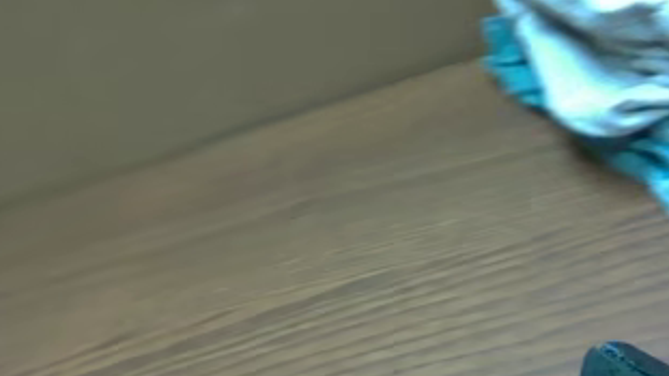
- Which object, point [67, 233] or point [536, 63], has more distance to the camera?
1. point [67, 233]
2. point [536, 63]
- 1
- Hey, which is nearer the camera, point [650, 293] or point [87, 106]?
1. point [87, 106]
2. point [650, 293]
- 2
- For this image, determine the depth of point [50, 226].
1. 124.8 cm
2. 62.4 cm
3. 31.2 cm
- 2
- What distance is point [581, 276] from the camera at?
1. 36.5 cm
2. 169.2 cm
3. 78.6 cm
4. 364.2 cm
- 1
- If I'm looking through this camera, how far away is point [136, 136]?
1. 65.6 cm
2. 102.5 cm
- 1
